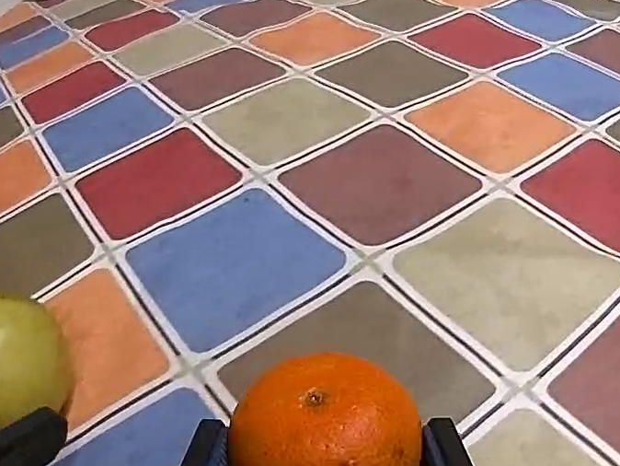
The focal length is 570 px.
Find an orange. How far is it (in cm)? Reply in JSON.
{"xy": [327, 442], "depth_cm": 10.1}
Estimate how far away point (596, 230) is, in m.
0.217
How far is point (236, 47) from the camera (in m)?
0.360
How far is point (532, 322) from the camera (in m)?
0.189
